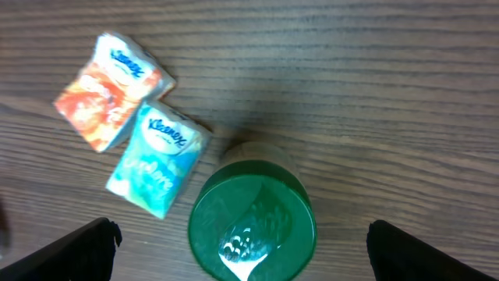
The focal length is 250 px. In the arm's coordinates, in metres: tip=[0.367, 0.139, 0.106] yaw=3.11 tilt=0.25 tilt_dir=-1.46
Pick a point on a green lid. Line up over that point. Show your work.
Green lid: pixel (253, 231)
Going straight down, the gripper lands at: (249, 201)
Offset right in the picture ≈ 0.002 m
Offset up in the picture ≈ -0.015 m
Picture right, in the arm's axes = (cos(yaw), sin(yaw)) = (cos(3.11), sin(3.11)) = (-1.000, 0.032)
Picture up, in the arm's axes = (-sin(yaw), cos(yaw)) = (-0.032, -1.000)
Move = offset right × picture right + offset up × picture up = 0.002 × (-1.000, 0.032) + (-0.015) × (-0.032, -1.000) = (-0.002, 0.015) m
New position = tip + move = (0.367, 0.139) + (-0.002, 0.015) = (0.365, 0.154) m
Distance to move = √((-0.002)² + 0.015²) = 0.015 m
Lined up already (within 0.02 m)? 0.015 < 0.02, so yes
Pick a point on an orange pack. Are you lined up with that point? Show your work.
Orange pack: pixel (122, 79)
Going straight down, the gripper lands at: (249, 201)
Offset right in the picture ≈ -0.088 m
Offset up in the picture ≈ 0.060 m
Picture right, in the arm's axes = (cos(yaw), sin(yaw)) = (cos(3.11), sin(3.11)) = (-1.000, 0.032)
Picture up, in the arm's axes = (-sin(yaw), cos(yaw)) = (-0.032, -1.000)
Move = offset right × picture right + offset up × picture up = -0.088 × (-1.000, 0.032) + 0.060 × (-0.032, -1.000) = (0.086, -0.063) m
New position = tip + move = (0.367, 0.139) + (0.086, -0.063) = (0.453, 0.076) m
Distance to move = √(0.086² + (-0.063)²) = 0.107 m
Lined up (within 0.02 m)? 0.107 ≥ 0.02, so no
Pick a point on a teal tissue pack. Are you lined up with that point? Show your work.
Teal tissue pack: pixel (168, 140)
Going straight down, the gripper lands at: (249, 201)
Offset right in the picture ≈ -0.058 m
Offset up in the picture ≈ 0.019 m
Picture right, in the arm's axes = (cos(yaw), sin(yaw)) = (cos(3.11), sin(3.11)) = (-1.000, 0.032)
Picture up, in the arm's axes = (-sin(yaw), cos(yaw)) = (-0.032, -1.000)
Move = offset right × picture right + offset up × picture up = -0.058 × (-1.000, 0.032) + 0.019 × (-0.032, -1.000) = (0.057, -0.021) m
New position = tip + move = (0.367, 0.139) + (0.057, -0.021) = (0.424, 0.118) m
Distance to move = √(0.057² + (-0.021)²) = 0.061 m
Lined up (within 0.02 m)? 0.061 ≥ 0.02, so no
